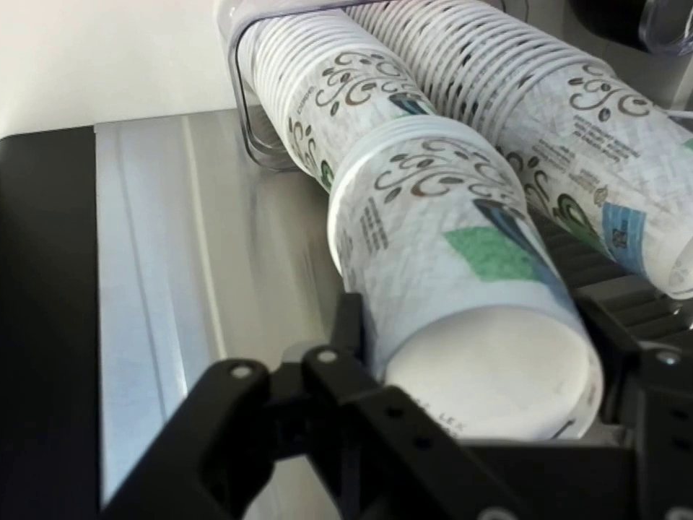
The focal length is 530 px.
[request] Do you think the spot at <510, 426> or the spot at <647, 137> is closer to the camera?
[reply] The spot at <510, 426>
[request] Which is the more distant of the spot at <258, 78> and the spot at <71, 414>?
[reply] The spot at <258, 78>
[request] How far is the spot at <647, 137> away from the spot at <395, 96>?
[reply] 0.115m
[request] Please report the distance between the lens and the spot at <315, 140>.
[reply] 0.261m
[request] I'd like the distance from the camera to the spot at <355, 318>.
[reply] 0.143m
